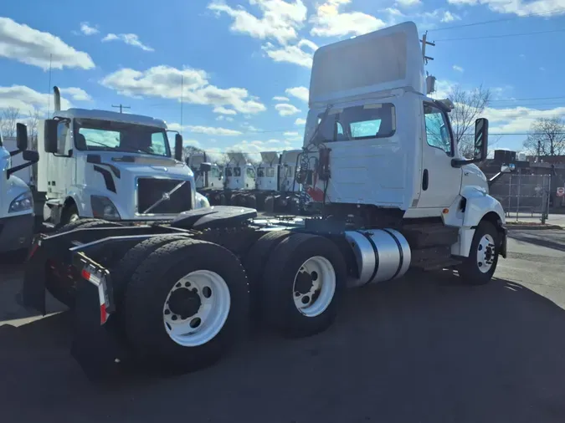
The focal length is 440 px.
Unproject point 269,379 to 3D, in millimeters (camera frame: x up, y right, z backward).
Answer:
(-1450, -108, -3760)

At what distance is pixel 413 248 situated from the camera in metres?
6.57

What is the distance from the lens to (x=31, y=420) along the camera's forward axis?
3.03m

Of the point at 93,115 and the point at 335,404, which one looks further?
the point at 93,115

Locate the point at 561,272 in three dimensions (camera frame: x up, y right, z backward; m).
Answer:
(-1.27, 5.74, -8.96)

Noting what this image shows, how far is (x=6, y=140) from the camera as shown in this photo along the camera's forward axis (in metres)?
13.2

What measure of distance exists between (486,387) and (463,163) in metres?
4.14

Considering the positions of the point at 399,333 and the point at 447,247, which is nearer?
the point at 399,333

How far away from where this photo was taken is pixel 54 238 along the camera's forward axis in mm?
4348

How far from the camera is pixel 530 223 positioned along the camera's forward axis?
776 inches

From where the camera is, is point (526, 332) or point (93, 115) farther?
point (93, 115)

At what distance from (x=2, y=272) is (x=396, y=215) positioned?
683cm

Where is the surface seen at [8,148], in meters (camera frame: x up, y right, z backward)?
(1.94, -8.38, -13.33)

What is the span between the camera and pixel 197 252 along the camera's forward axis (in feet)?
12.3

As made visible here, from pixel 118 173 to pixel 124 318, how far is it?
15.2 feet

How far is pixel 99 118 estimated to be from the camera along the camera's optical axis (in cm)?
866

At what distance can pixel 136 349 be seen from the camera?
3.43 m

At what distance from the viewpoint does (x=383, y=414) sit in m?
3.27

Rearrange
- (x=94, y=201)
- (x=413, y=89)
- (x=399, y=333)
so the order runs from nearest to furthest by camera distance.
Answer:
(x=399, y=333) → (x=413, y=89) → (x=94, y=201)

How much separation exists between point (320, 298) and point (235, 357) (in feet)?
4.18

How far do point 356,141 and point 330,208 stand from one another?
1.28 meters

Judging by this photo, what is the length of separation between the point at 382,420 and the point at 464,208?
4.89 meters

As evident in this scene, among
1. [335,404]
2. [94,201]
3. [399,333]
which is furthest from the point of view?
[94,201]
